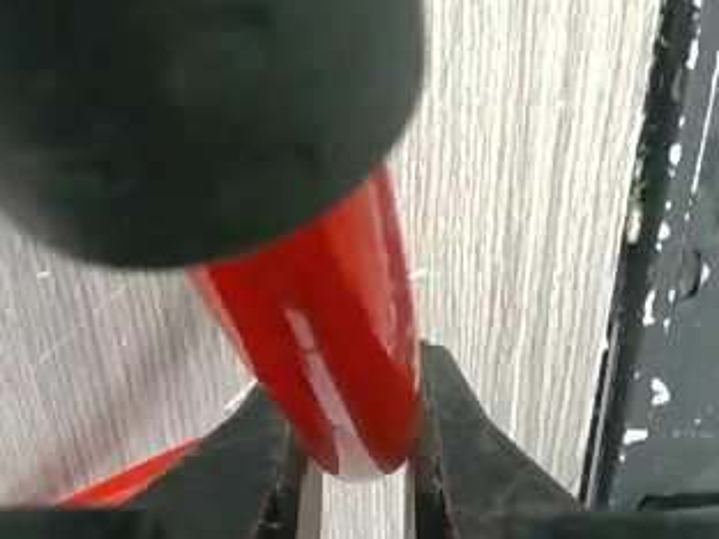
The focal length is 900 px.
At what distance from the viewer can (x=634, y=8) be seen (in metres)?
0.24

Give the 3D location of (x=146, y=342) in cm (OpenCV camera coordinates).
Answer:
(-6.5, 2.2, 27.9)

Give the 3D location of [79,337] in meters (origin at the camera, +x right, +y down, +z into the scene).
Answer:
(-0.085, 0.021, 0.274)

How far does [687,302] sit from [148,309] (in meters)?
0.17

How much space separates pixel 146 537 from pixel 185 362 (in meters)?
0.25

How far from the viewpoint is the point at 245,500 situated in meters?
0.08

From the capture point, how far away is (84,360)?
11.00 inches

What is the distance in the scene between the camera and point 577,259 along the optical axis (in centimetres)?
28.4

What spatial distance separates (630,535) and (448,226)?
0.24 metres

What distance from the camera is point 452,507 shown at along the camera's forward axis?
0.08m

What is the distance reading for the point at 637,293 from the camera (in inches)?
11.65

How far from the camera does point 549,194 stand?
0.27 m

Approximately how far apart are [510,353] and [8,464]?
169 mm

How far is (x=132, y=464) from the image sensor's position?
0.30 m

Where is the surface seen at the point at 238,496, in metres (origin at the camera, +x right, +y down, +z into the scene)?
(-0.011, 0.021, 0.083)

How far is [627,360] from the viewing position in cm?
31.2
